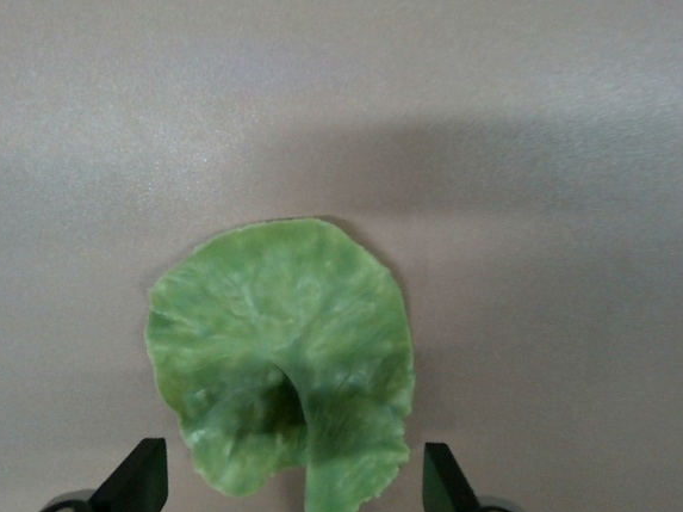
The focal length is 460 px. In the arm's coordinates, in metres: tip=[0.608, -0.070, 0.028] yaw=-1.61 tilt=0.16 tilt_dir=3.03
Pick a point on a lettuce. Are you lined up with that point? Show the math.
Lettuce: pixel (286, 370)
Spot straight below the gripper: (300, 422)
Offset right in the image ≈ -0.004 m
Offset up in the image ≈ 0.024 m
Image right, in the arm's axes = (cos(yaw), sin(yaw)) = (cos(-1.61), sin(-1.61)) = (-0.039, -0.999)
Image up, in the arm's axes = (-sin(yaw), cos(yaw)) = (0.999, -0.039)
Move = offset right × image right + offset up × image up = -0.004 × (-0.039, -0.999) + 0.024 × (0.999, -0.039) = (0.024, 0.003) m
Target = tip + move = (0.608, -0.070) + (0.024, 0.003) = (0.632, -0.067) m
Length of the move = √(0.024² + 0.003²) = 0.024 m
Lined up (within 0.02 m)? 0.024 ≥ 0.02, so no
